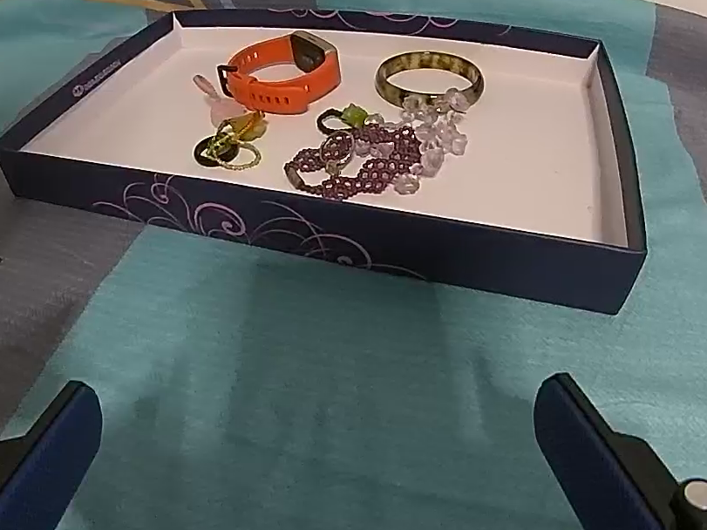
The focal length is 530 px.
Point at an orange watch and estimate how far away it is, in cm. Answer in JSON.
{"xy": [313, 56], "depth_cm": 30.0}
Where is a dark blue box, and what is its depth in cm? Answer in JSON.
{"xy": [507, 260], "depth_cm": 17.0}
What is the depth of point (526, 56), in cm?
29.3
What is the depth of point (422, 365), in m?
0.165
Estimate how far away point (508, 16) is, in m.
0.339
